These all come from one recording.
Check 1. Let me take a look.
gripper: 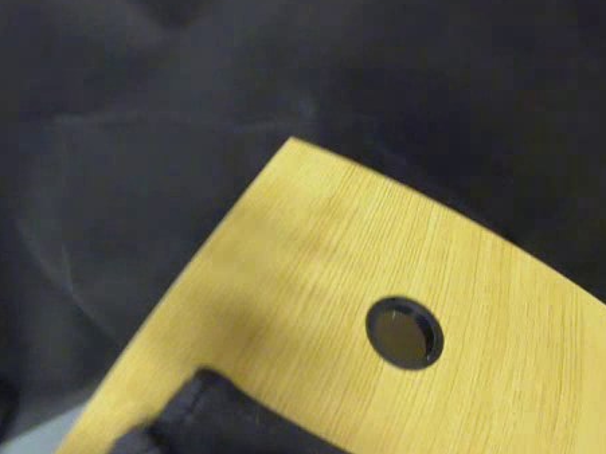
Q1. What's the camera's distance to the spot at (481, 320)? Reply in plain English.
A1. Maybe 274 mm.

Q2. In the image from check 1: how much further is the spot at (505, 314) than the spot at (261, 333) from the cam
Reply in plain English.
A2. Something like 56 mm.

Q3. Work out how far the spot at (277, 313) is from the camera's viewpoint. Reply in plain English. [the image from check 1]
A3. About 239 mm.

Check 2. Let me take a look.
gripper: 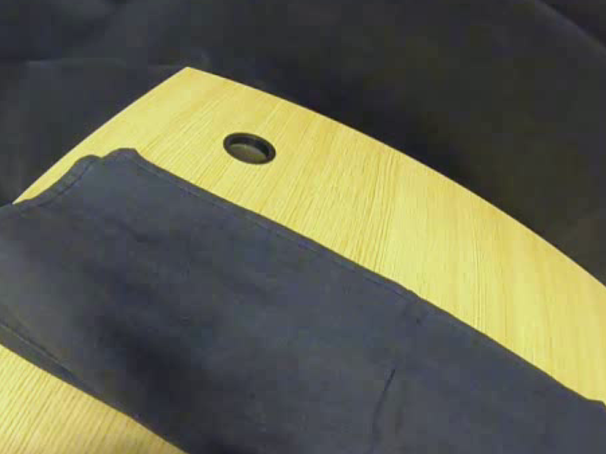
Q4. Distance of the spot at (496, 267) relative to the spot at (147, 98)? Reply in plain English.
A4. Somewhere around 436 mm.

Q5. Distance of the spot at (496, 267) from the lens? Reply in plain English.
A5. Somewhere near 450 mm.

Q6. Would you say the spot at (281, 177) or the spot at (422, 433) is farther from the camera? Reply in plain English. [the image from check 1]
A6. Farther: the spot at (281, 177)

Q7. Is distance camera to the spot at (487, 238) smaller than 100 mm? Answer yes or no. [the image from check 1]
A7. no

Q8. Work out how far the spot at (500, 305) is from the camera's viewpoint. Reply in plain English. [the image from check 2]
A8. It's 407 mm away.

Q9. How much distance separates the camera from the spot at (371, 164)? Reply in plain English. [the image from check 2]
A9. 490 mm or so.

